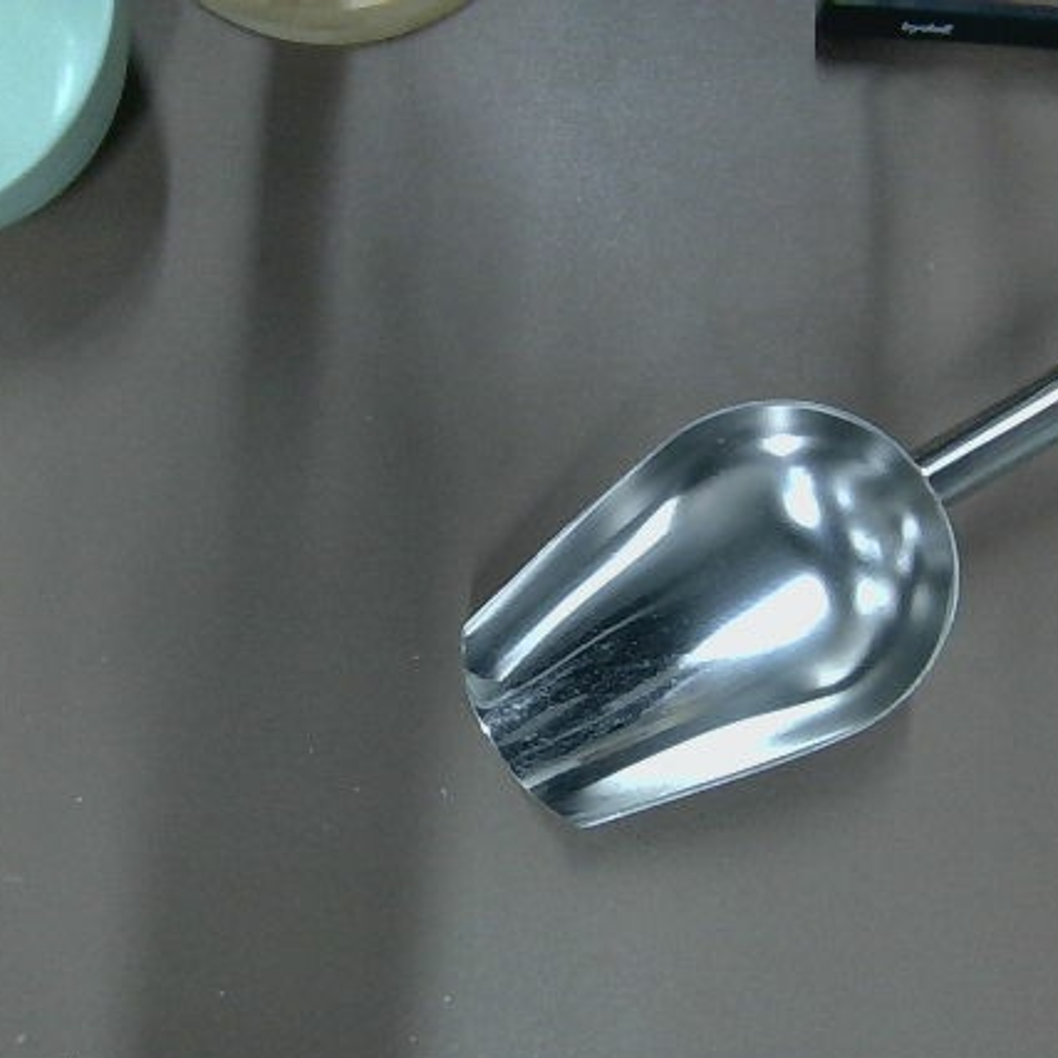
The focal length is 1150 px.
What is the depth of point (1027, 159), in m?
0.357
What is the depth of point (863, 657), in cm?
32.0
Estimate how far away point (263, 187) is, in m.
0.365
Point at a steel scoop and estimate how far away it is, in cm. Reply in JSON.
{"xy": [749, 600], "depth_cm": 32.8}
